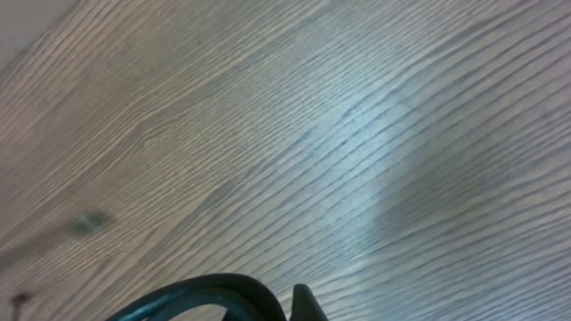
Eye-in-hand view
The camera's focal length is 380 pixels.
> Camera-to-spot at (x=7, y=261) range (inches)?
17.8
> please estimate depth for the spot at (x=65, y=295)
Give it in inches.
16.9
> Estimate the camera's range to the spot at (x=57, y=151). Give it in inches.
16.7
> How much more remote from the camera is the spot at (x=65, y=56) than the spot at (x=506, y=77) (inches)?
4.6
